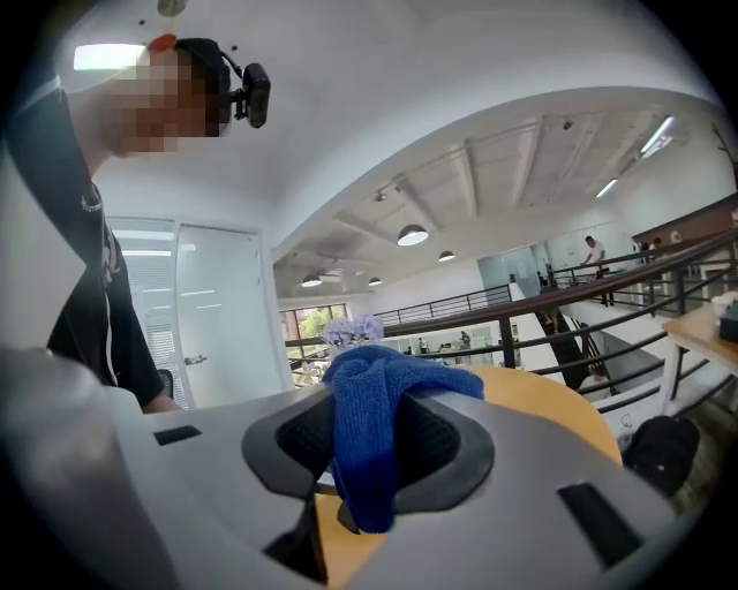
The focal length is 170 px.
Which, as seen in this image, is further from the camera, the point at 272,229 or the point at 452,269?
the point at 452,269

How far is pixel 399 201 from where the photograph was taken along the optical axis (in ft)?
12.757

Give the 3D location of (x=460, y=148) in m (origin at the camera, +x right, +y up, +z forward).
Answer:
(1.471, 2.439, 2.169)

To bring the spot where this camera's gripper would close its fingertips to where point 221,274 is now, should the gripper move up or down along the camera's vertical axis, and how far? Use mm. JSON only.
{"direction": "up", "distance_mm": 276}

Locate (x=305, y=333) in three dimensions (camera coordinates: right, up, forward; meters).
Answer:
(-2.585, -1.477, 6.461)

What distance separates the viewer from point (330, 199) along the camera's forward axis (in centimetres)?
141.6

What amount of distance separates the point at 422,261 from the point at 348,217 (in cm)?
352.6

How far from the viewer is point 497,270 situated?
18.167 ft

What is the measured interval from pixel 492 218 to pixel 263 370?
7.258 m

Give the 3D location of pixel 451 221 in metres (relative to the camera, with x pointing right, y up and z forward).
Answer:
(2.739, 2.535, 5.394)

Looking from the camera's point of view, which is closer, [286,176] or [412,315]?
[286,176]

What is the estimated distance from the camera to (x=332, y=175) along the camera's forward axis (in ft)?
4.579

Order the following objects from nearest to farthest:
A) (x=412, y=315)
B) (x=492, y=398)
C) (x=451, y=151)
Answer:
(x=492, y=398), (x=451, y=151), (x=412, y=315)

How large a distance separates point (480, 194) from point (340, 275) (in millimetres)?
4715

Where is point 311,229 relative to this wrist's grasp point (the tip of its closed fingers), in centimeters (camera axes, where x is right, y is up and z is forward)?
(-64.9, 78.2, 169.4)

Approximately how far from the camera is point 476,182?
11.500 ft

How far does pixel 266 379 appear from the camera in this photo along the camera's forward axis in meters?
1.665

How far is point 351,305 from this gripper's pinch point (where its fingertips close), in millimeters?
7517

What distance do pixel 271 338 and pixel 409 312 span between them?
19.309 ft

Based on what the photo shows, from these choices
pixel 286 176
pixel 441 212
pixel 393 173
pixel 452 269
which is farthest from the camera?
pixel 452 269

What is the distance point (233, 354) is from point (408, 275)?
6221 mm

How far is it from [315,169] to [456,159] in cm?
295.3

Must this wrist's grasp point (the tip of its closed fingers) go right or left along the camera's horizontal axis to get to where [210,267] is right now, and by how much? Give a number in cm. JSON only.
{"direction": "left", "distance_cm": 166.6}

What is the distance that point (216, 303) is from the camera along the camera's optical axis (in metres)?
1.423

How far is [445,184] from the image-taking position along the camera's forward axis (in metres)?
3.569

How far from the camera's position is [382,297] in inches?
298.34
